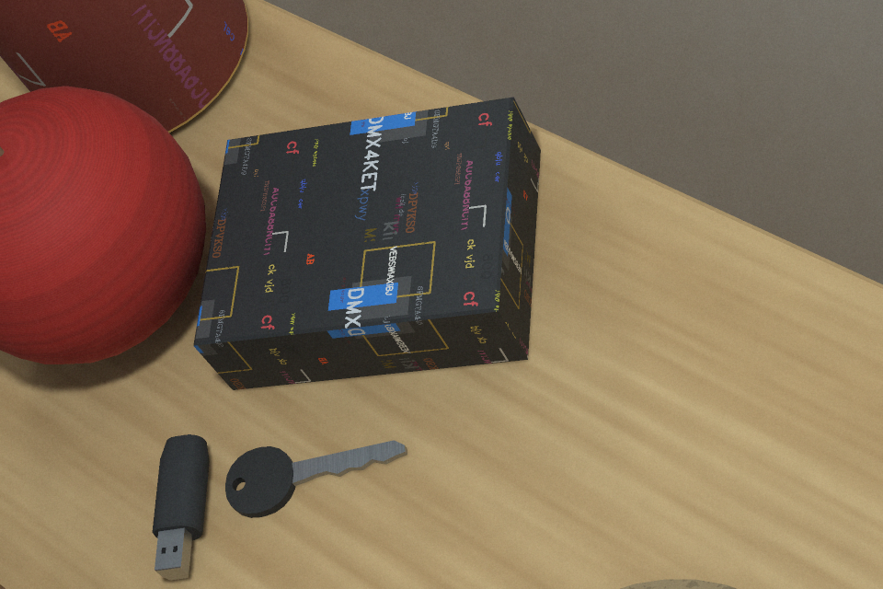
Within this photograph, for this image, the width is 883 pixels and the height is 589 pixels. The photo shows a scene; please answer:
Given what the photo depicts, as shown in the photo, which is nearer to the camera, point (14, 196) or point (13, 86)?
point (14, 196)

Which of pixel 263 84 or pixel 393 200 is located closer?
pixel 393 200

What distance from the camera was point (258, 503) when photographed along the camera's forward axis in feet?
1.747

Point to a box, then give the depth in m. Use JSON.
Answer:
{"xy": [372, 248], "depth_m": 0.533}

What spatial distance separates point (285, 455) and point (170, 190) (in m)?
0.081

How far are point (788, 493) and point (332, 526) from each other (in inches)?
4.89

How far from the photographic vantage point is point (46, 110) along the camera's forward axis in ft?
1.772

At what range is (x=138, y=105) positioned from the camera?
0.603m

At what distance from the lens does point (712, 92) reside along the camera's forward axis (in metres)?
0.843

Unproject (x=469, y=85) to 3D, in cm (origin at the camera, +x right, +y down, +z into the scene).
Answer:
(1.5, -11.2, 102.8)

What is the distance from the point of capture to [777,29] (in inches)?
29.87

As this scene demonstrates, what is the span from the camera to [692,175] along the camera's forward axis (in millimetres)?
934

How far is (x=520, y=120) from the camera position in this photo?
549mm

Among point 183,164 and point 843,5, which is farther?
point 843,5

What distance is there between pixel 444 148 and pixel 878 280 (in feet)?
1.333

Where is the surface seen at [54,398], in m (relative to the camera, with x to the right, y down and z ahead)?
(-0.117, 0.031, 0.581)

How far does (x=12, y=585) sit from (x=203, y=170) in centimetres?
14.4

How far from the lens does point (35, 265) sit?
1.722 ft
